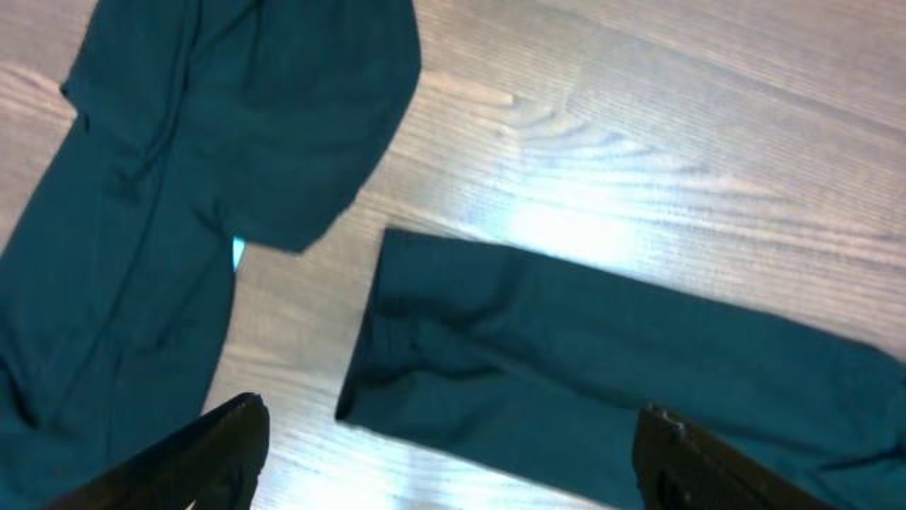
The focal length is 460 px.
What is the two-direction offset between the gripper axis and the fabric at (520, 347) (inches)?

2.2 inches to the right, then 6.8 inches down.

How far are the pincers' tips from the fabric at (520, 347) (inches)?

12.2 inches.

